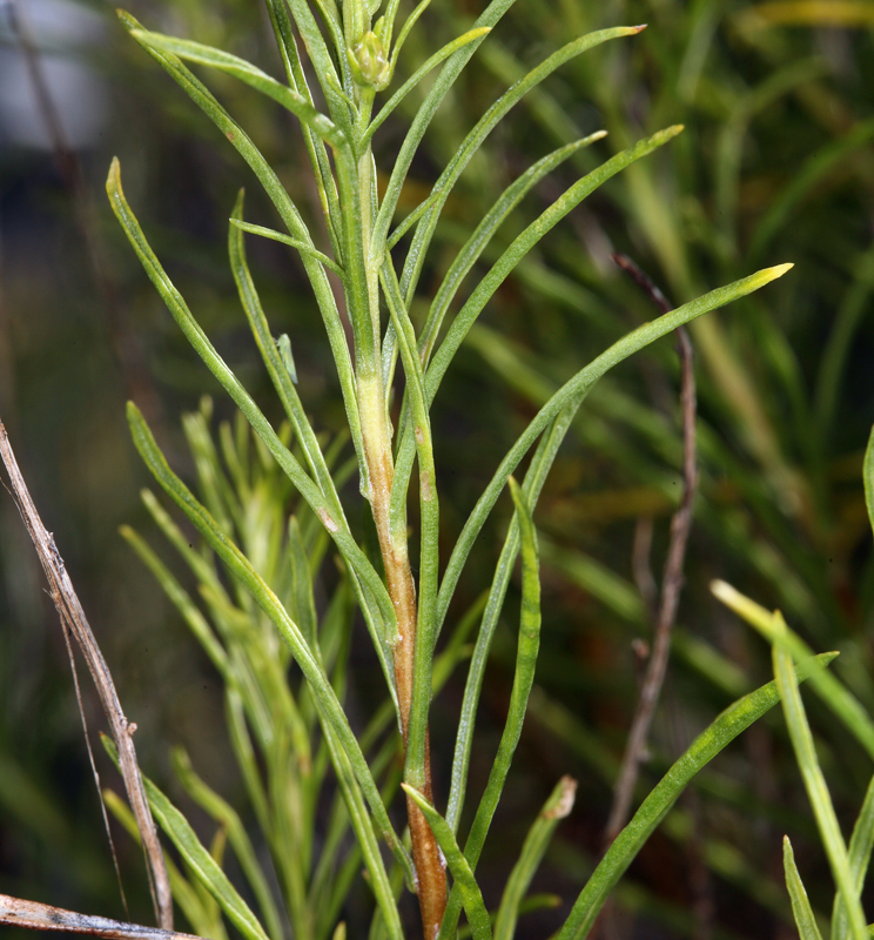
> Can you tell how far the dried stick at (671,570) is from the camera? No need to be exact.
About 4 in.
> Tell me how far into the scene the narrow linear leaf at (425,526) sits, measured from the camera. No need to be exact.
Its depth is about 3 in.
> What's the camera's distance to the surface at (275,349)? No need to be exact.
The surface at (275,349) sits about 3 in away.
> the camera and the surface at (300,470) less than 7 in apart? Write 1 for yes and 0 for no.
1
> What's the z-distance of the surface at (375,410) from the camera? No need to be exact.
Somewhere near 3 in.
